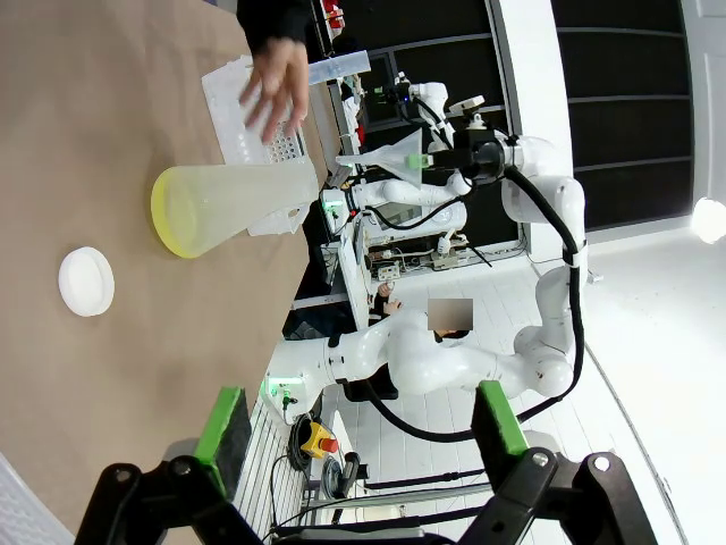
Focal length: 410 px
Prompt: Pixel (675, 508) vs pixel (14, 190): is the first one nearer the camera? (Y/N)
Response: N.

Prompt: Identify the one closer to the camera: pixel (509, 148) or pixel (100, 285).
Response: pixel (100, 285)

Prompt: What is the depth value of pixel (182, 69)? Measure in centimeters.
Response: 47.2

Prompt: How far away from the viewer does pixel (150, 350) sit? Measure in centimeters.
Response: 34.6

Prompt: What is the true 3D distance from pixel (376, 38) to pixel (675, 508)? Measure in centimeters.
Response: 496.8

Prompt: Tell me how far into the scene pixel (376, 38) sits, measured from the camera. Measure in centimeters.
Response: 387.3

